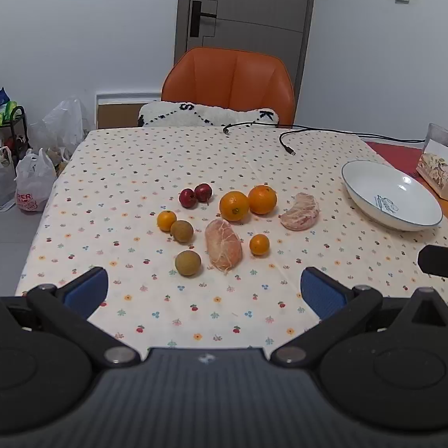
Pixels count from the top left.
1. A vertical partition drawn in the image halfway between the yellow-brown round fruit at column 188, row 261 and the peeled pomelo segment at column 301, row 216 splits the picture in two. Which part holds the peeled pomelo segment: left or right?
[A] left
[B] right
B
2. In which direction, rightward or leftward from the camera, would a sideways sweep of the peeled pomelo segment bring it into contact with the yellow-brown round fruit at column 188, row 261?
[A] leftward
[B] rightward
A
